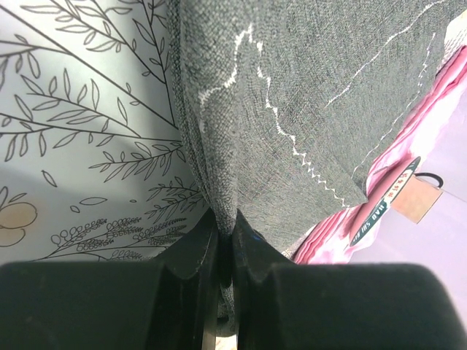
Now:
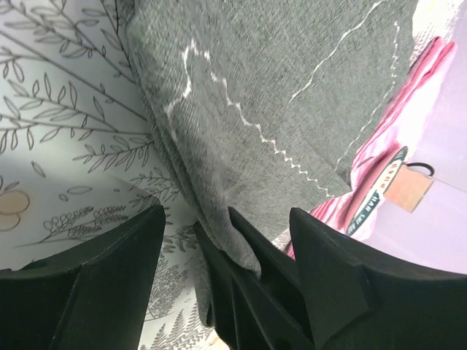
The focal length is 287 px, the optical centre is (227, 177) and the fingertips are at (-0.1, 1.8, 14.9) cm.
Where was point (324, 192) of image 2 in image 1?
[340, 202]
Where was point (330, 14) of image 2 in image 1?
[381, 15]
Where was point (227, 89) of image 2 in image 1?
[269, 89]
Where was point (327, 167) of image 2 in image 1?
[346, 177]
